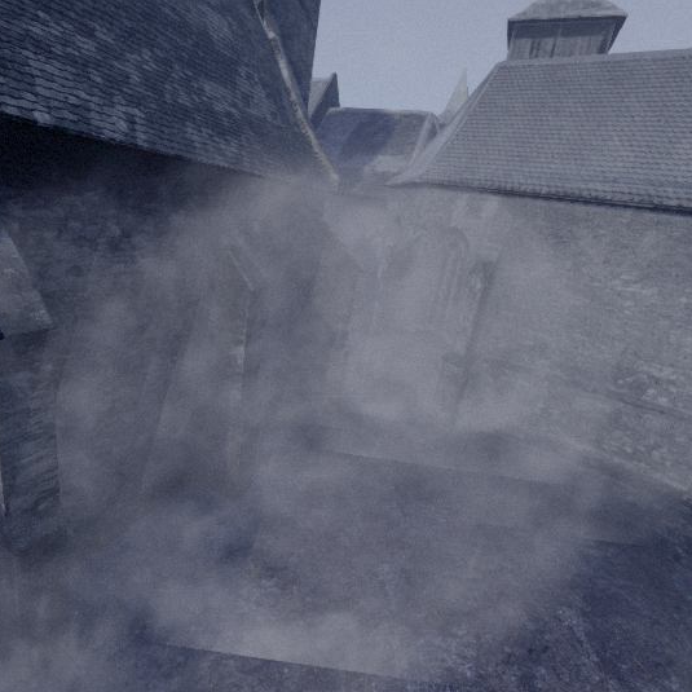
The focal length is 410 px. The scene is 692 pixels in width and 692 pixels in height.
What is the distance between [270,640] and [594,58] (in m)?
18.1

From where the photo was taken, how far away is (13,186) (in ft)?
15.0

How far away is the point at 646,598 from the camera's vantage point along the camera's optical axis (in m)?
8.75

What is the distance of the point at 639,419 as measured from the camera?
39.9 ft

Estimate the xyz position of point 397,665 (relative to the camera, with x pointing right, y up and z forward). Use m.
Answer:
(0.76, -4.84, 6.55)

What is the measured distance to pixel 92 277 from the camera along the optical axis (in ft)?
19.1

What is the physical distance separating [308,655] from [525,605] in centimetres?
418

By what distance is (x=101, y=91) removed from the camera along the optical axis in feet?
17.1

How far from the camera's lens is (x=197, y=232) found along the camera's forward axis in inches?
296

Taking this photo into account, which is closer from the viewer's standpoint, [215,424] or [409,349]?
[215,424]

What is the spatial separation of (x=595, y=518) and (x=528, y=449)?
9.61ft

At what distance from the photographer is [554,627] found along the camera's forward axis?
7.70 meters

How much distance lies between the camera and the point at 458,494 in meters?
10.8

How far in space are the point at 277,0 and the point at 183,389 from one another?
435 inches

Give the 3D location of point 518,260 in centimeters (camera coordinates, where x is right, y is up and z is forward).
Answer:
(530, 268, 1313)

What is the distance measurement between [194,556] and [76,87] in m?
7.68

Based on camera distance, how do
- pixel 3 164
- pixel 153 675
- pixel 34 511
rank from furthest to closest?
pixel 153 675 → pixel 34 511 → pixel 3 164

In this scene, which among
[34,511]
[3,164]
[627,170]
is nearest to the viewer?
[3,164]

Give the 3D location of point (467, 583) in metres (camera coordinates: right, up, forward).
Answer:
(2.29, -4.53, 8.25)

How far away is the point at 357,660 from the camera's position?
256 inches

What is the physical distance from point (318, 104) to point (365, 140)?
369 cm

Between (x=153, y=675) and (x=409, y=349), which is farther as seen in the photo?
(x=409, y=349)

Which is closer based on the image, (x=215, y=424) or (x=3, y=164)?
(x=3, y=164)
